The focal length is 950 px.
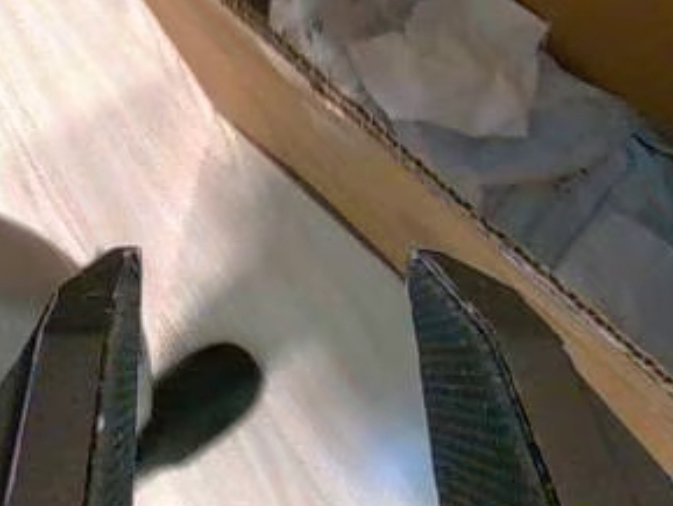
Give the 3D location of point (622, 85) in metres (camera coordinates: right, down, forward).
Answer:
(0.169, -0.102, 0.590)

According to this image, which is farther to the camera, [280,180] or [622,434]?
[280,180]

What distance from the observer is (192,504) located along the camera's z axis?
67.1 cm

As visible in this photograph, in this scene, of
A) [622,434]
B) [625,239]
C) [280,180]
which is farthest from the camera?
[280,180]

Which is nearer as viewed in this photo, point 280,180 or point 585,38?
point 585,38

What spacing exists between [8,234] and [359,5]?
33.1 centimetres

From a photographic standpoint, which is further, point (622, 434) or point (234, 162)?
point (234, 162)

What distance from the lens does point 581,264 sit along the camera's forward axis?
576 millimetres

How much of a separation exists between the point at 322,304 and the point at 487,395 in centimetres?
60.6

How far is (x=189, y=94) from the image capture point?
741 mm

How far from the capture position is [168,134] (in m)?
0.746

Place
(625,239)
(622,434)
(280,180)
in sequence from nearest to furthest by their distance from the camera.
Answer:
(622,434)
(625,239)
(280,180)

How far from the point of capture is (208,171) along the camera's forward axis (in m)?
0.732

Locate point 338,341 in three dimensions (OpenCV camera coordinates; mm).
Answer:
(0, 61, 686)

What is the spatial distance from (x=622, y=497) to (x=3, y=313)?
267 mm

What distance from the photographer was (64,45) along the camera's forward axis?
790 mm

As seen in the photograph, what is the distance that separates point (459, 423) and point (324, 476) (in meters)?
0.582

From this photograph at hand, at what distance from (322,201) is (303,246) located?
36 mm

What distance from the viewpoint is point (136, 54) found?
77.5 centimetres

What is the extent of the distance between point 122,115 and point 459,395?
2.288ft

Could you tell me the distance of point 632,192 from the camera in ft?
1.930

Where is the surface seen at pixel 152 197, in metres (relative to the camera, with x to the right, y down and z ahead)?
(-0.144, -0.044, 0.732)

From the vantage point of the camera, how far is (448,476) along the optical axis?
0.338 feet
